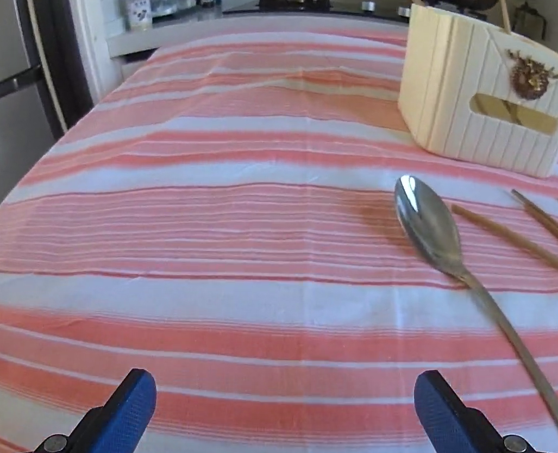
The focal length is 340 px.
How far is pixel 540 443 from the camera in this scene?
3.67 inches

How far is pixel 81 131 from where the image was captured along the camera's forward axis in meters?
0.343

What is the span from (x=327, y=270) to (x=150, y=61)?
1.951 feet

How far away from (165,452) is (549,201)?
0.331m

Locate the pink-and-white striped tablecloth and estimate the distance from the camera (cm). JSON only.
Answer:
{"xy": [205, 258], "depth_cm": 18.1}

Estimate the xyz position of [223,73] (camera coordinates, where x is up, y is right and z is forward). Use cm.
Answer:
(21.6, -7.6, 43.1)

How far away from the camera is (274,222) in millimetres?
201

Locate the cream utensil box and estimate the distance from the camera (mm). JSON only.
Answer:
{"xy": [487, 100], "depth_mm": 223}

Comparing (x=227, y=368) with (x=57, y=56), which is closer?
(x=227, y=368)

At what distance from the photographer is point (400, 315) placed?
151 millimetres

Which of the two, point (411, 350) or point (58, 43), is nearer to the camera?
point (411, 350)

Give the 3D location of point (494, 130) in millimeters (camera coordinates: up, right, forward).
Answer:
(90, 182, 238)

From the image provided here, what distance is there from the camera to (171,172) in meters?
0.245

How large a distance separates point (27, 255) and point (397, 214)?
0.246 m

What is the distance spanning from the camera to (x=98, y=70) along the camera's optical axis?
0.613m

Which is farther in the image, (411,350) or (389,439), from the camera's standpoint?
(411,350)

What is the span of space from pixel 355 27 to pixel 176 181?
1.755 ft

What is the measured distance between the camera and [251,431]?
112mm

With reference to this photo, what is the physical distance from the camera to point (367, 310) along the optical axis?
0.154m
